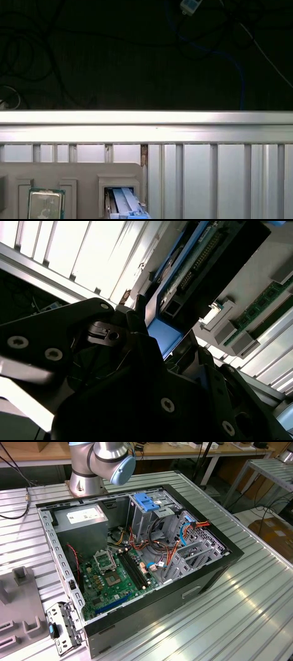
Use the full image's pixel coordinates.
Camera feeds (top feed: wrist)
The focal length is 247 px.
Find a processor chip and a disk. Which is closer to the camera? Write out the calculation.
Processor chip: at (46, 206), depth ~ 25.1 cm
Disk: at (126, 201), depth ~ 18.0 cm
Compare the depths: 18.0 < 25.1
Closer: disk
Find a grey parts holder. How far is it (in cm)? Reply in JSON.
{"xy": [85, 178], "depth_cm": 26.4}
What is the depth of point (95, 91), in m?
1.102
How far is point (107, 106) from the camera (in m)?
1.104
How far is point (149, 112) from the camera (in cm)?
27.5
